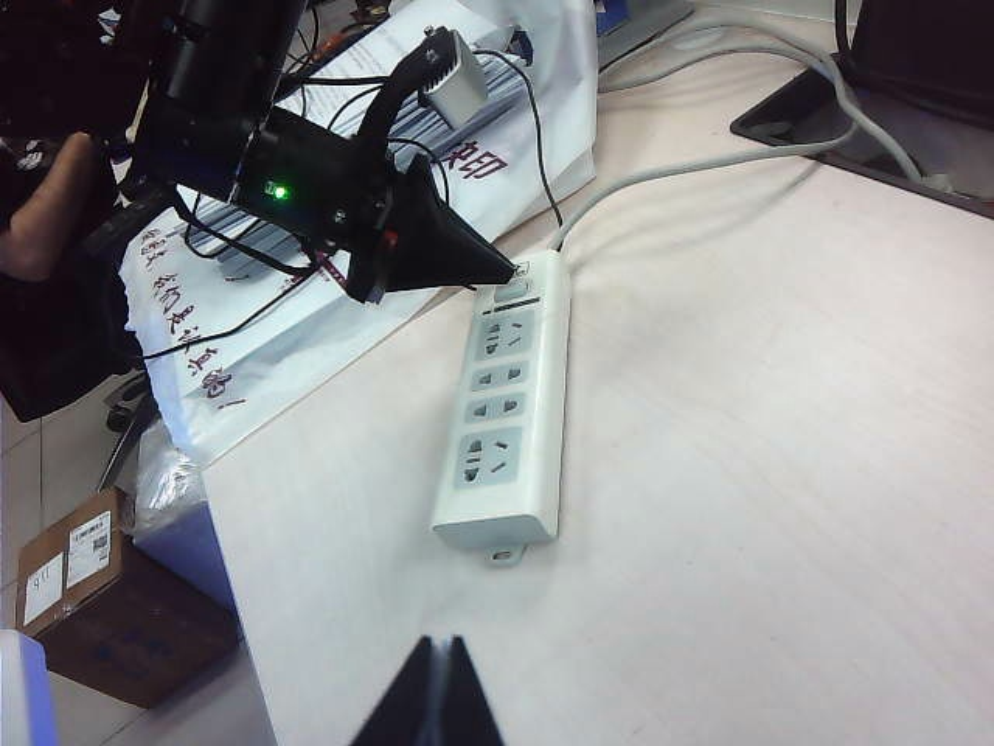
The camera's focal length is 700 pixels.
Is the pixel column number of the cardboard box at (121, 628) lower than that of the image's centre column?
Yes

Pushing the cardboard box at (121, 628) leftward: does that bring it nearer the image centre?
No

